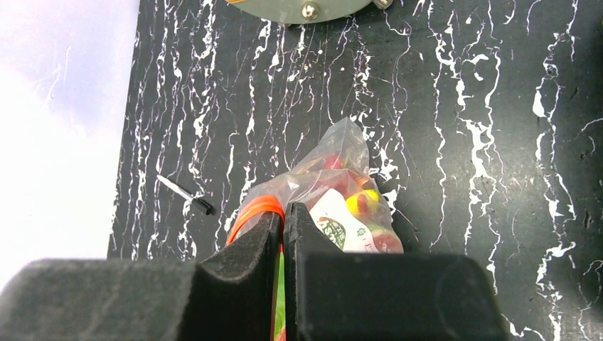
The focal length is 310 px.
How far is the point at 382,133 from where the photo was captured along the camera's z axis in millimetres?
377

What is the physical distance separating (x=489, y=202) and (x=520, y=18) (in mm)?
193

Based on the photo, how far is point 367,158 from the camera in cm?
38.0

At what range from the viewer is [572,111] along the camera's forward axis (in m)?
0.284

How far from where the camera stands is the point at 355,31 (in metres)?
0.413

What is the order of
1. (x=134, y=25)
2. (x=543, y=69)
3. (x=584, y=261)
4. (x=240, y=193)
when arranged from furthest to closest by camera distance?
(x=134, y=25) > (x=240, y=193) > (x=543, y=69) > (x=584, y=261)

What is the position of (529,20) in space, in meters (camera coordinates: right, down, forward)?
(0.232, -0.156, 0.311)

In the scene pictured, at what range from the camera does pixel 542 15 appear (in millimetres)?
305

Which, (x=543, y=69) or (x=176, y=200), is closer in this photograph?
(x=543, y=69)

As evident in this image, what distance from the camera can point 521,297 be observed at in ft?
0.941

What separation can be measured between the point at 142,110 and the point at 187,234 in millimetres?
307

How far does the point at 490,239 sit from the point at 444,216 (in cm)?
4.7

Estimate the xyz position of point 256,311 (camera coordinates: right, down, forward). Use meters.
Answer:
(-0.011, 0.032, 0.071)

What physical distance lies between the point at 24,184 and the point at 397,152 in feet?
2.222

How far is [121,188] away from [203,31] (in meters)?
0.376

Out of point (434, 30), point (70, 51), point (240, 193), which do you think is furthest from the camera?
point (70, 51)

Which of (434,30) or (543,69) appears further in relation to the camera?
(434,30)

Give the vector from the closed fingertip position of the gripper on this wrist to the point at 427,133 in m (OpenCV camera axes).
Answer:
(0.151, -0.063, 0.200)

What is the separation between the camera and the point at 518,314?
0.287 m

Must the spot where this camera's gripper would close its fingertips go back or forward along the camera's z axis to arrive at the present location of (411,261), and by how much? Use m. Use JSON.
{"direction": "back", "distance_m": 0.114}

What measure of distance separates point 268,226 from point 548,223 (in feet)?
0.977

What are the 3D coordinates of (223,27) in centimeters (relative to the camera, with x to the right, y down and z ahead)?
(-14.2, -26.5, 55.5)

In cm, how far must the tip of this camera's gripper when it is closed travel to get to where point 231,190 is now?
36.2

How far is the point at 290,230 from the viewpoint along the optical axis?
0.360 feet

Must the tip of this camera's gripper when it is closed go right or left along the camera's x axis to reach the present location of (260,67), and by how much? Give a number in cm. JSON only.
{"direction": "left", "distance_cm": 5.8}

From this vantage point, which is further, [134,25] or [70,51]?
[134,25]

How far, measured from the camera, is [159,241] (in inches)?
22.67
